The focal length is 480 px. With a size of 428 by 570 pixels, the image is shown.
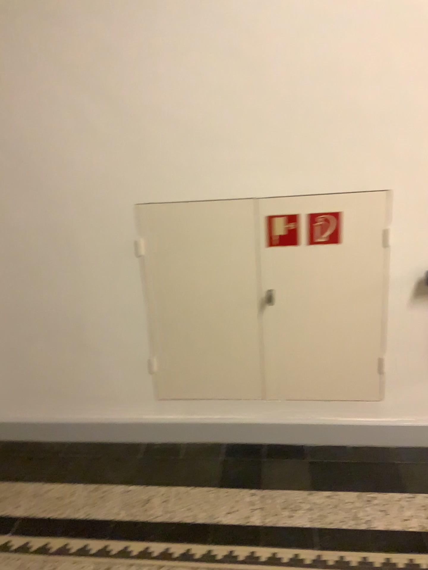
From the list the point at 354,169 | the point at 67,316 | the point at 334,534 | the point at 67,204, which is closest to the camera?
the point at 334,534

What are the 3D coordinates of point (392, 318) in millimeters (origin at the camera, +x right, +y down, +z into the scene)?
(813, 180, 2162)

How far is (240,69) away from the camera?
6.28 ft

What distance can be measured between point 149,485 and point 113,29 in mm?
1942

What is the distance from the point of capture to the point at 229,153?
79.3 inches

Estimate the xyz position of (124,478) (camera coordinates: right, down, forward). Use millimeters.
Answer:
(-404, 917, 2184)

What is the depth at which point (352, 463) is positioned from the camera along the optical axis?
2.19m

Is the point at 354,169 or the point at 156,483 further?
the point at 156,483

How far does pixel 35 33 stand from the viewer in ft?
6.35

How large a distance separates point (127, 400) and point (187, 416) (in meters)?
0.31

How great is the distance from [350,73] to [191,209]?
2.75 ft

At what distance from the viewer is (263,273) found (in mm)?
2143

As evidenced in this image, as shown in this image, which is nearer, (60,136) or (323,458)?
(60,136)

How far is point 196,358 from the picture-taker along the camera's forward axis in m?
2.29

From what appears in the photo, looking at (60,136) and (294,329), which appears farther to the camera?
(294,329)

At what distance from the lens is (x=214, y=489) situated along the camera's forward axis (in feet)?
6.82

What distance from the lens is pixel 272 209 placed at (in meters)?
2.07

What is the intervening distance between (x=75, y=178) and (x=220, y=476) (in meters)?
1.48

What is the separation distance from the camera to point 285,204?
2.06 metres

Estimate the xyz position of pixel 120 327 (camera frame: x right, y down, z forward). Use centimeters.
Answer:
(-44, 23, 227)

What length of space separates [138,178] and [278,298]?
0.82 metres

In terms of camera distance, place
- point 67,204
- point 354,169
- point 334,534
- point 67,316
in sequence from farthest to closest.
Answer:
1. point 67,316
2. point 67,204
3. point 354,169
4. point 334,534

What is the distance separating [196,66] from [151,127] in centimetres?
30
